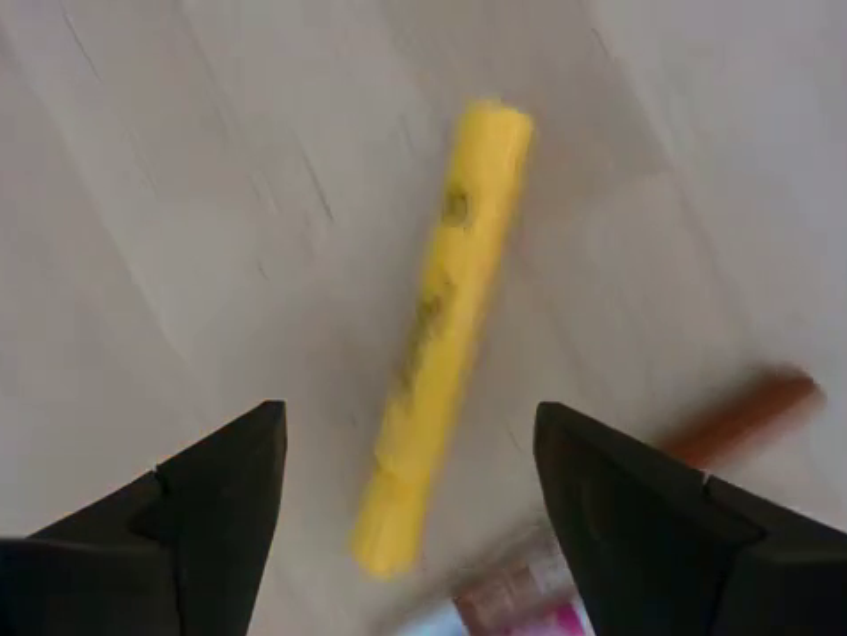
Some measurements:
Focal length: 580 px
Let's figure out how wide the yellow marker is.
1.6 cm.
Can u tell how long the yellow marker is
(A) 11.7 cm (B) 5.6 cm
A
Please report the distance between the lens and the yellow marker.
(A) 8.1 cm (B) 5.0 cm (C) 13.1 cm
C
